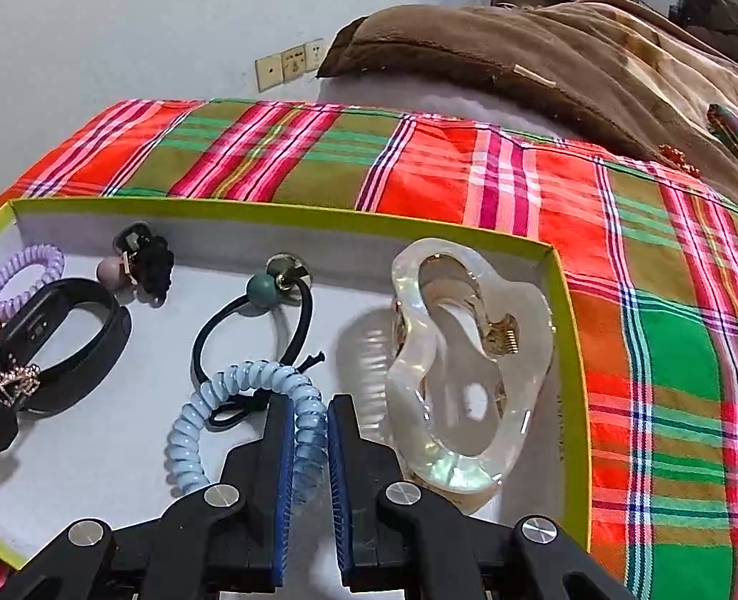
The camera sees the point at (413, 291) at a depth of 5.3 inches.
In the comparison between the point at (451, 72) and the point at (522, 245), the closer to the camera is the point at (522, 245).
Between the point at (191, 203) and the point at (378, 586), the more distant from the lens is the point at (191, 203).
The image puts the point at (61, 245) at a depth of 7.5 inches.
Between the point at (451, 72) and the point at (378, 586), the distance is 15.1 inches.
Taking depth into account, the point at (191, 203) and the point at (59, 456) are 4.6 inches apart.
Judging by eye, the point at (59, 456) is 4.8 inches from the camera.
